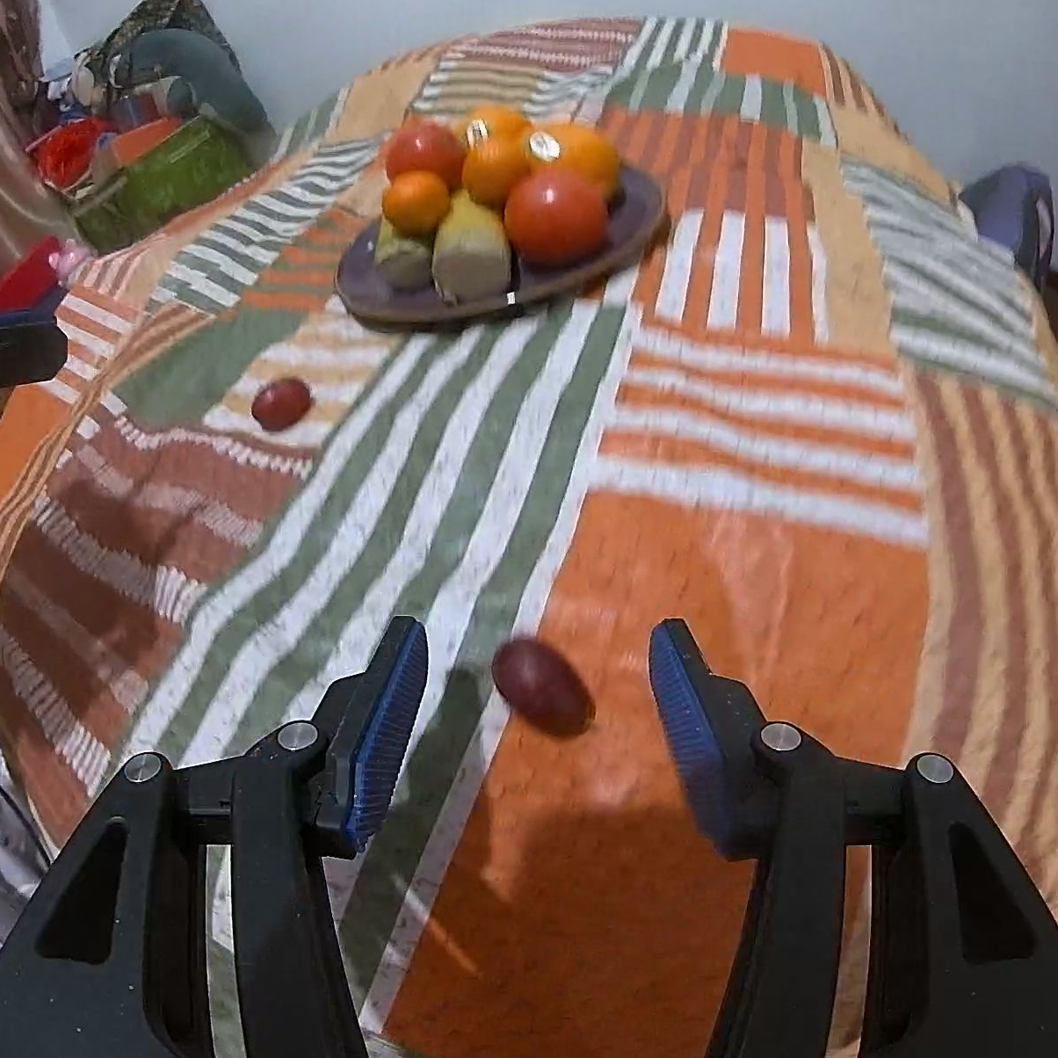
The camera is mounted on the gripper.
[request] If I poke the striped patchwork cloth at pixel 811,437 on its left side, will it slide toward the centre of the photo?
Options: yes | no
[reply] no
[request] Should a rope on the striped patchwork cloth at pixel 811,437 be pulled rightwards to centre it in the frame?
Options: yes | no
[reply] no
